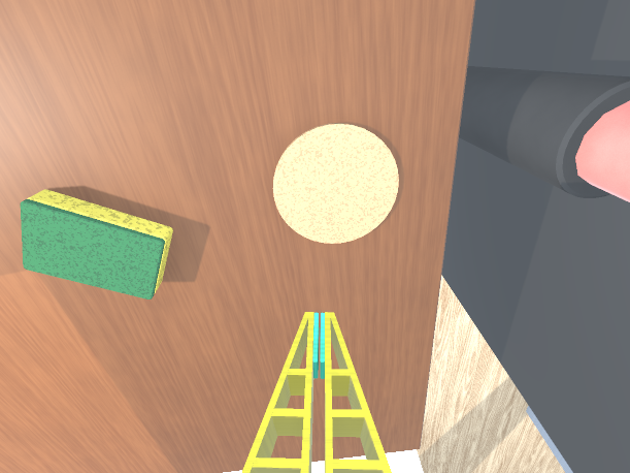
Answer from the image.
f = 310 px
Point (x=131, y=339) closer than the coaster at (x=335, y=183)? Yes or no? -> no
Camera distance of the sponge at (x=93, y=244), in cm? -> 24.7 cm
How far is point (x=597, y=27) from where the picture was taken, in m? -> 0.338 m
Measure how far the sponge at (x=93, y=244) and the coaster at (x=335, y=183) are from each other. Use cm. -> 19.8 cm
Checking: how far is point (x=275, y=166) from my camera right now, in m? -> 0.251 m
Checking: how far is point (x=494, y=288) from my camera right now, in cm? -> 60.3 cm
